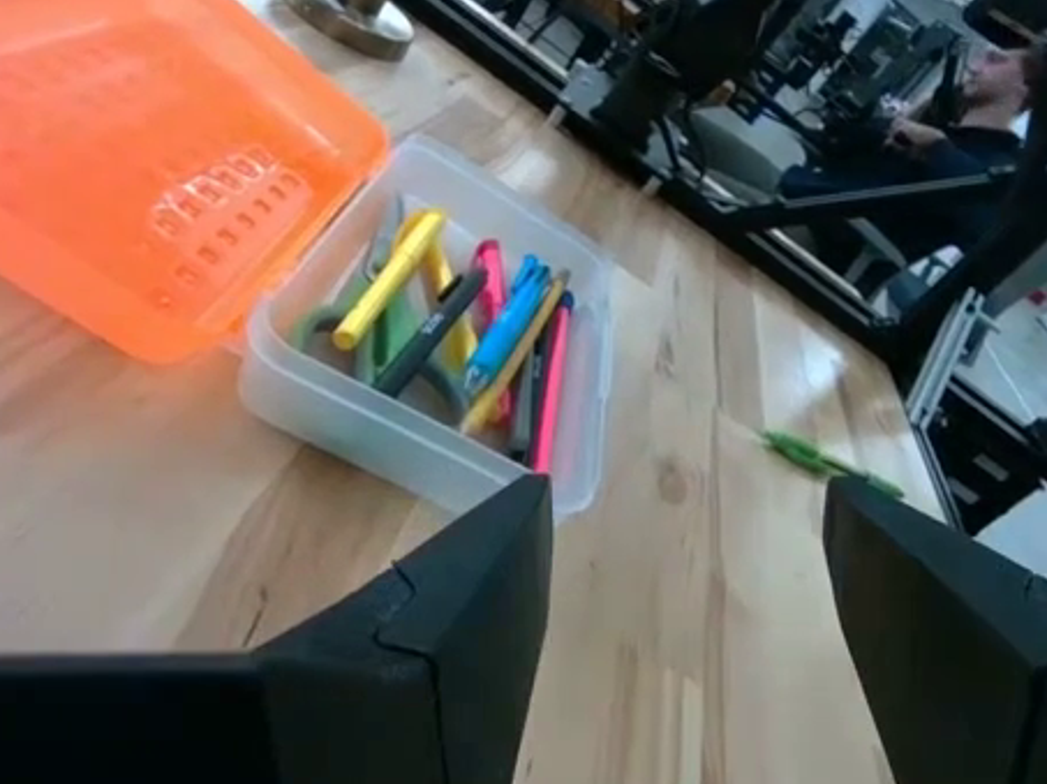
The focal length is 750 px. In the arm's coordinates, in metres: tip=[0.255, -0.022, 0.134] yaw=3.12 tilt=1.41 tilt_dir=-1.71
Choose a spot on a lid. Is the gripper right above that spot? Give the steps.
Lid: at (130, 149)
Spot straight below the gripper: below the image
Error right in the image ≈ -0.174 m
Error up in the image ≈ 0.219 m
Image right, in the arm's axes = (cos(yaw), sin(yaw)) = (cos(3.12), sin(3.12)) = (-1.000, 0.022)
Image up, in the arm's axes = (-sin(yaw), cos(yaw)) = (-0.022, -1.000)
Move = error right × image right + error up × image up = -0.174 × (-1.000, 0.022) + 0.219 × (-0.022, -1.000) = (0.169, -0.223) m
New position = tip + move = (0.255, -0.022) + (0.169, -0.223) = (0.424, -0.245) m
Distance to move = √(0.169² + (-0.223)²) = 0.280 m
Lined up (within 0.02 m)? 0.280 ≥ 0.02, so no
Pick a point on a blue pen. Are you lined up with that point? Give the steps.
Blue pen: at (530, 283)
Spot straight below the gripper: below the image
Error right in the image ≈ -0.005 m
Error up in the image ≈ 0.272 m
Image right, in the arm's axes = (cos(yaw), sin(yaw)) = (cos(3.12), sin(3.12)) = (-1.000, 0.022)
Image up, in the arm's axes = (-sin(yaw), cos(yaw)) = (-0.022, -1.000)
Move = error right × image right + error up × image up = -0.005 × (-1.000, 0.022) + 0.272 × (-0.022, -1.000) = (-0.001, -0.272) m
New position = tip + move = (0.255, -0.022) + (-0.001, -0.272) = (0.254, -0.294) m
Distance to move = √((-0.001)² + (-0.272)²) = 0.272 m
Lined up (within 0.02 m)? 0.272 ≥ 0.02, so no
